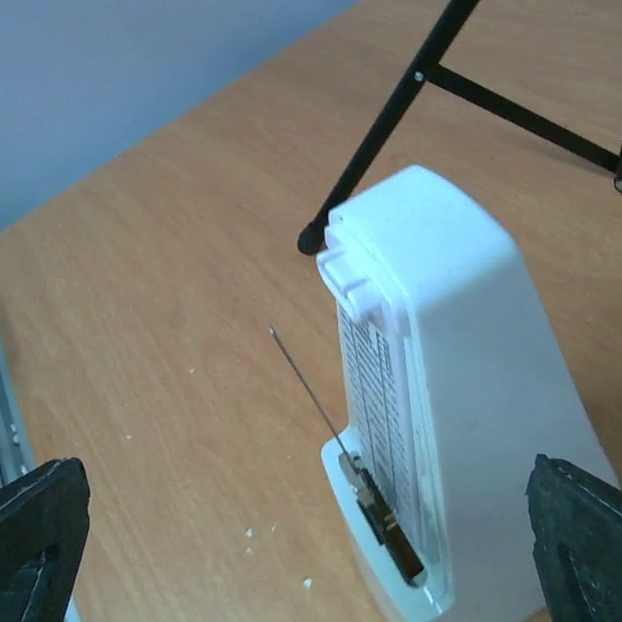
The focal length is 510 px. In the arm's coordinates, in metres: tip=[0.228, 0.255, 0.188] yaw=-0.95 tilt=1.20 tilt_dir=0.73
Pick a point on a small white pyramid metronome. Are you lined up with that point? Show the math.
Small white pyramid metronome: pixel (415, 227)
Going straight down, the gripper lands at: (397, 619)
Gap right in the picture ≈ 0.029 m
Gap up in the picture ≈ 0.047 m
Picture right, in the arm's axes = (cos(yaw), sin(yaw)) = (cos(-0.95), sin(-0.95)) = (0.582, -0.813)
Picture up, in the arm's axes = (-sin(yaw), cos(yaw)) = (0.813, 0.582)
Move = gap right × picture right + gap up × picture up = 0.029 × (0.582, -0.813) + 0.047 × (0.813, 0.582) = (0.055, 0.004) m
New position = tip + move = (0.228, 0.255) + (0.055, 0.004) = (0.283, 0.259) m
Length of the move = √(0.055² + 0.004²) = 0.055 m
Lined up (within 0.02 m)? 0.055 ≥ 0.02, so no
